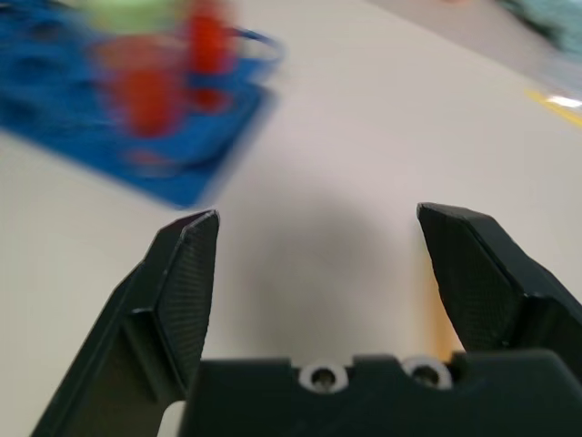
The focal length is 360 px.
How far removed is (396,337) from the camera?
0.637 feet

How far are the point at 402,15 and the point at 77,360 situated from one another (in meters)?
0.470

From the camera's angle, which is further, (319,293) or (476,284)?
(319,293)

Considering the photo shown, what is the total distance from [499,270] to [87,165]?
217 millimetres

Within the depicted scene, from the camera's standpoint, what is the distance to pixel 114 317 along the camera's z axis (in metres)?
0.061

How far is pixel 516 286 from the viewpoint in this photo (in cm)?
6.3

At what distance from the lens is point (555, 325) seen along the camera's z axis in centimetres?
6.1

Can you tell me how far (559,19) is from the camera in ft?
1.408

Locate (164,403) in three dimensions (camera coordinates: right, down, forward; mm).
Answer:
(-24, 36, 69)

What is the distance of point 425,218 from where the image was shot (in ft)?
0.338

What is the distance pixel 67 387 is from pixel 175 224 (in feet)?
0.129

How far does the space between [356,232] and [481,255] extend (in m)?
0.155

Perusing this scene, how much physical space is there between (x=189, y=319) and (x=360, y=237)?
6.50 inches

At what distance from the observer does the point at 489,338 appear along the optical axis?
0.071 metres

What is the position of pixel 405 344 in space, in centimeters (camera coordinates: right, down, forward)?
(6.4, 6.8, 19.3)

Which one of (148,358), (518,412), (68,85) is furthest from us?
(68,85)

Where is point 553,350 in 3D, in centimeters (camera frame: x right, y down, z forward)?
(4.6, 2.3, 6.1)

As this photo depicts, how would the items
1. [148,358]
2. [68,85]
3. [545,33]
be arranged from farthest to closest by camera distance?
[545,33] > [68,85] > [148,358]

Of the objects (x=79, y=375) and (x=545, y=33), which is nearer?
(x=79, y=375)

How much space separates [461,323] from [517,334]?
1.7 centimetres

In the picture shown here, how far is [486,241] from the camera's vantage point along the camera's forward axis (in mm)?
72

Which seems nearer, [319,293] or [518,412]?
[518,412]

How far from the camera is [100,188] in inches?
8.14
